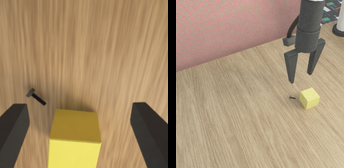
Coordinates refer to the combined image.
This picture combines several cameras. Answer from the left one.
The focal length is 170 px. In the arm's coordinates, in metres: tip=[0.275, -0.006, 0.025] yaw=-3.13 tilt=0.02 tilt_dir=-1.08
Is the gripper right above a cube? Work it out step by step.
Cube: at (74, 143)
Where the gripper would land: (80, 75)
Offset right in the picture ≈ -0.005 m
Offset up in the picture ≈ -0.042 m
Picture right, in the arm's axes = (cos(yaw), sin(yaw)) = (cos(-3.13), sin(-3.13)) = (-1.000, -0.012)
Picture up, in the arm's axes = (-sin(yaw), cos(yaw)) = (0.012, -1.000)
Move = offset right × picture right + offset up × picture up = -0.005 × (-1.000, -0.012) + (-0.042) × (0.012, -1.000) = (0.004, 0.042) m
Target = tip + move = (0.275, -0.006) + (0.004, 0.042) = (0.279, 0.036) m
Length of the move = √(0.004² + 0.042²) = 0.042 m
Lined up (within 0.02 m)? 0.042 ≥ 0.02, so no
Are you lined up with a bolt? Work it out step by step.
Bolt: at (35, 96)
Where the gripper would land: (80, 75)
Offset right in the picture ≈ -0.042 m
Offset up in the picture ≈ -0.020 m
Picture right, in the arm's axes = (cos(yaw), sin(yaw)) = (cos(-3.13), sin(-3.13)) = (-1.000, -0.012)
Picture up, in the arm's axes = (-sin(yaw), cos(yaw)) = (0.012, -1.000)
Move = offset right × picture right + offset up × picture up = -0.042 × (-1.000, -0.012) + (-0.020) × (0.012, -1.000) = (0.042, 0.021) m
Target = tip + move = (0.275, -0.006) + (0.042, 0.021) = (0.317, 0.015) m
Length of the move = √(0.042² + 0.021²) = 0.047 m
Lined up (within 0.02 m)? 0.047 ≥ 0.02, so no
